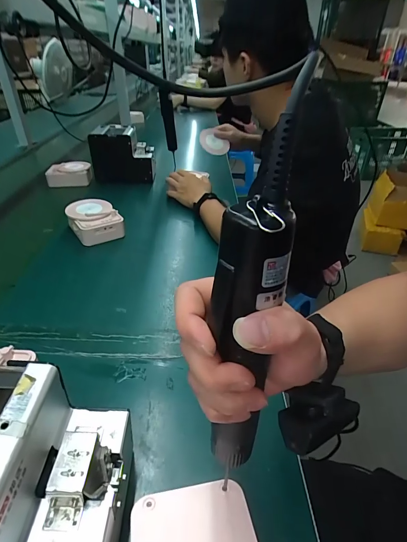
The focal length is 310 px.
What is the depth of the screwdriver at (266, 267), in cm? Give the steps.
Opposite edges: (305, 63), (244, 464)
True size parallel to the image plane: about 24.0 cm
Size in the image = sqrt((305 - 244)^2 + (464 - 63)^2) = 406 px
Distance = focal length * true size / size in the image = 310 * 24.0 / 406 = 18.3 cm
